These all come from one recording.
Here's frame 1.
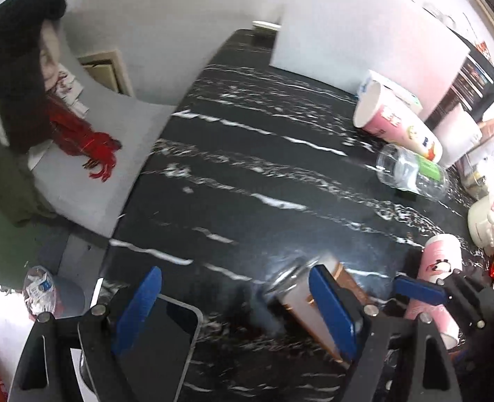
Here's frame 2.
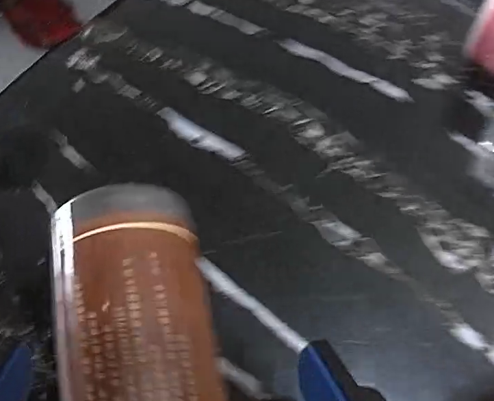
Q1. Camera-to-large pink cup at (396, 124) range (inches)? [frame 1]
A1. 9.8

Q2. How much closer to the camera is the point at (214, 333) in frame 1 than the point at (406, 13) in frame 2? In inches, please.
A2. 4.9

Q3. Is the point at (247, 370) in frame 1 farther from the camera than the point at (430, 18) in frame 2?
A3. No

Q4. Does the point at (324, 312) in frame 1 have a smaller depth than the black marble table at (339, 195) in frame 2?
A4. Yes

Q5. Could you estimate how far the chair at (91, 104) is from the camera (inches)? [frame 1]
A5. 22.0

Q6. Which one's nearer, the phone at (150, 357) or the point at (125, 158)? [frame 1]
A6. phone at (150, 357)

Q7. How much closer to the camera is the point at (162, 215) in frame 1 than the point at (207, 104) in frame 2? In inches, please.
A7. 1.5

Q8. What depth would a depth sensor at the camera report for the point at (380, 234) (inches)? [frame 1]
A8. 9.2

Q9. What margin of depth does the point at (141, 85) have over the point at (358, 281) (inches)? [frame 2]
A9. 2.9

